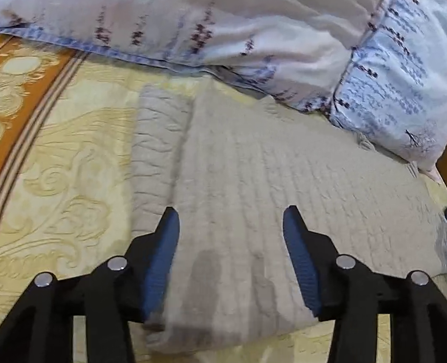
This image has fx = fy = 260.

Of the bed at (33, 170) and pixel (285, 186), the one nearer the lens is the bed at (33, 170).
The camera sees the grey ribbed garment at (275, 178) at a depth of 9 in.
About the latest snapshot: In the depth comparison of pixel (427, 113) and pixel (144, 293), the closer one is pixel (144, 293).
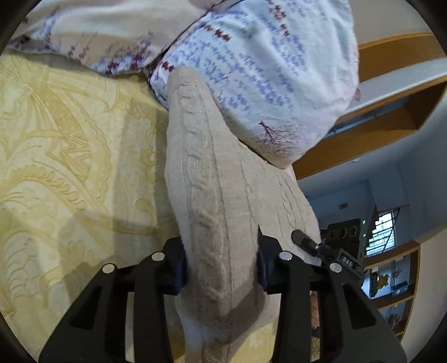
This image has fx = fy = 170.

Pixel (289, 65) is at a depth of 7 in.
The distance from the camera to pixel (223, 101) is 7 in.
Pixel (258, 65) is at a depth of 7 in.
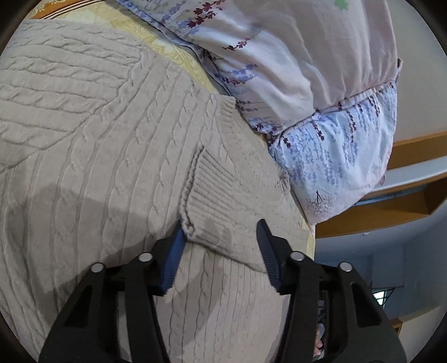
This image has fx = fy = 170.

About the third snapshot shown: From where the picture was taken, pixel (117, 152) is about 3 in away.
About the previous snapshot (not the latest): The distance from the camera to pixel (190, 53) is 6 in.
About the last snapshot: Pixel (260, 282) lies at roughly 8 in from the camera.
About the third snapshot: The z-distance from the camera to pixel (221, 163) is 7 in.
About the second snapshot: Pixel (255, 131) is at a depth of 10 in.
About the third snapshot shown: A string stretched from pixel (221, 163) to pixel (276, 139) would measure 6 in.
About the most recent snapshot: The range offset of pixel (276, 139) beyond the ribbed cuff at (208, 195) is 5 in.
